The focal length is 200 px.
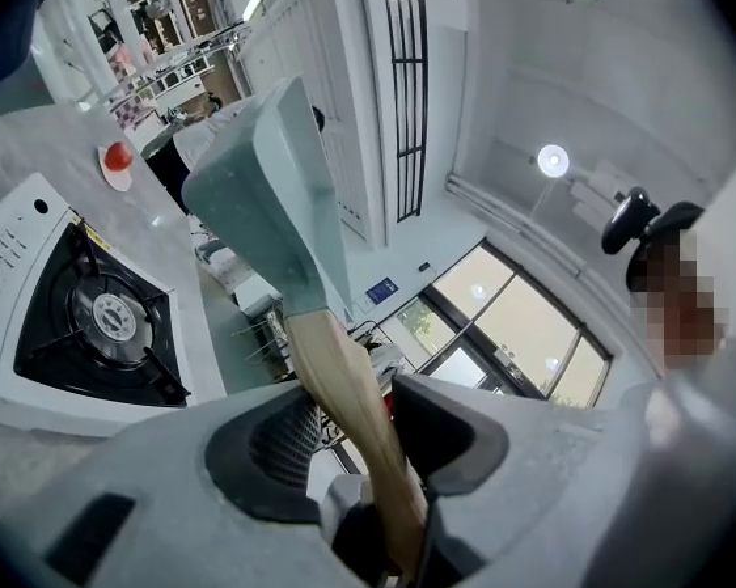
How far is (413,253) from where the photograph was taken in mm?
3218

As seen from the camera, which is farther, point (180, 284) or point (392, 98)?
point (392, 98)

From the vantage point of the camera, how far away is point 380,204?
2.65 metres

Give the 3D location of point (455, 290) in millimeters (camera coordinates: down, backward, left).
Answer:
(-54, -3038, -1393)

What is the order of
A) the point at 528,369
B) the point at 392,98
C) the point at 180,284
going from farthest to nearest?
the point at 528,369, the point at 392,98, the point at 180,284

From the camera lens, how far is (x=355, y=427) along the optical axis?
0.09 metres

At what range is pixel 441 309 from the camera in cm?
287.1

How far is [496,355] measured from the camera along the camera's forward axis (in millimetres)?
2497

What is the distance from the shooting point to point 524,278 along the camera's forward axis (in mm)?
3057

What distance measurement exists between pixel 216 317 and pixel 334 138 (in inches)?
118.37

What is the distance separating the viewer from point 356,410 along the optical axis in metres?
0.09

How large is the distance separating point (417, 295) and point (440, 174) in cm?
237.2

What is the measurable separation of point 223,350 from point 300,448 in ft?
7.02

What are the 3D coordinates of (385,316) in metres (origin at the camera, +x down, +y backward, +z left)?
(0.316, -2.782, -0.250)

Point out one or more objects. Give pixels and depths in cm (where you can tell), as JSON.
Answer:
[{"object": "burner", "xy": [109, 314]}, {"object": "pan", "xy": [265, 186]}, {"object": "handle", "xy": [343, 396], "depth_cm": 8.9}]

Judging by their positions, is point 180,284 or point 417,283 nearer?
point 180,284

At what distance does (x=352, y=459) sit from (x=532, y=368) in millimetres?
2716

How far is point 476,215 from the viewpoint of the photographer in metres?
3.52
